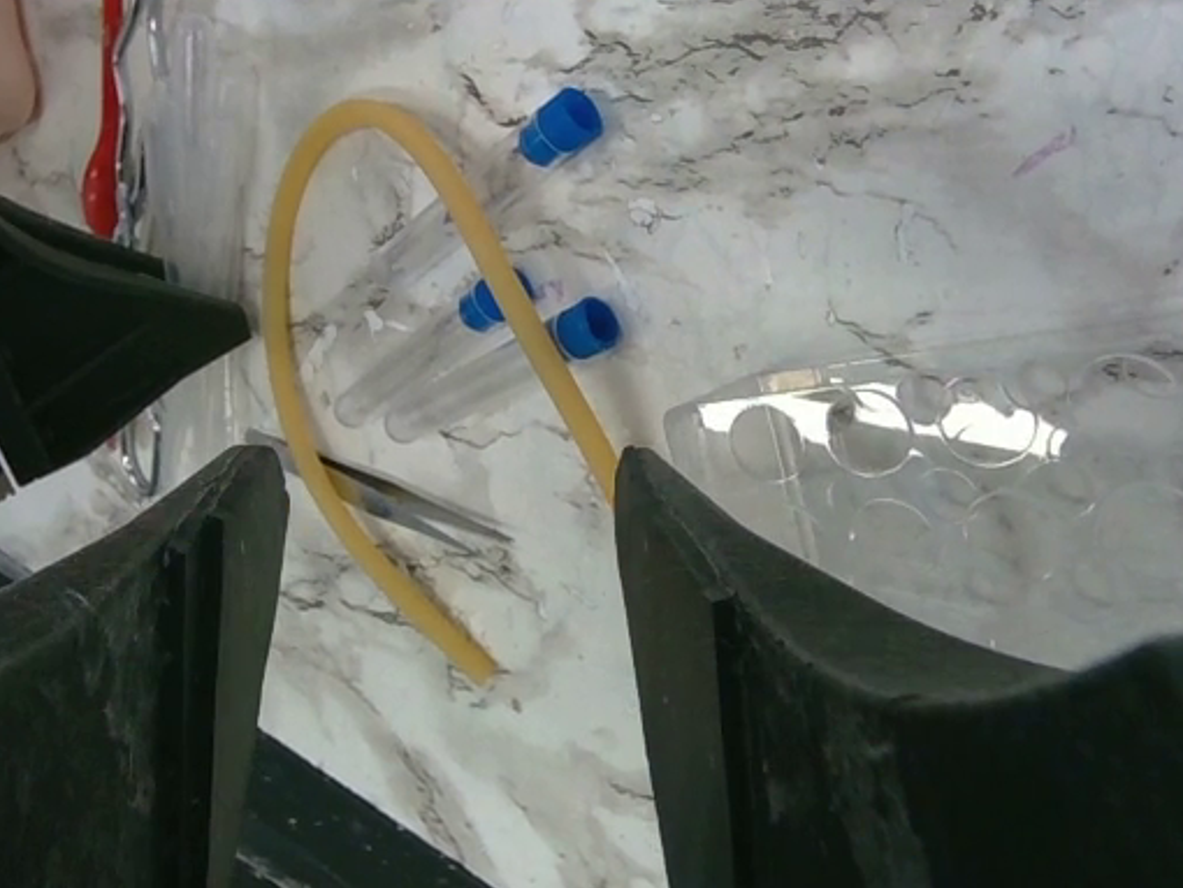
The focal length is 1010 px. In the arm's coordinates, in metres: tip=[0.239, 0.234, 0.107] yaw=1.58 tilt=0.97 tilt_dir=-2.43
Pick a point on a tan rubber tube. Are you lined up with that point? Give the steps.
Tan rubber tube: pixel (349, 117)
Spot straight below the gripper: (758, 367)
Error right in the picture ≈ -0.119 m
Error up in the picture ≈ 0.056 m
Picture right, in the arm's axes = (cos(yaw), sin(yaw)) = (cos(1.58), sin(1.58)) = (-0.009, 1.000)
Picture up, in the arm's axes = (-sin(yaw), cos(yaw)) = (-1.000, -0.009)
Move = error right * picture right + error up * picture up = -0.119 * (-0.009, 1.000) + 0.056 * (-1.000, -0.009) = (-0.055, -0.120) m
New position = tip + move = (0.239, 0.234) + (-0.055, -0.120) = (0.184, 0.114) m
Length of the move = sqrt((-0.055)^2 + (-0.120)^2) = 0.132 m
Lined up (within 0.02 m)? 0.132 >= 0.02, so no
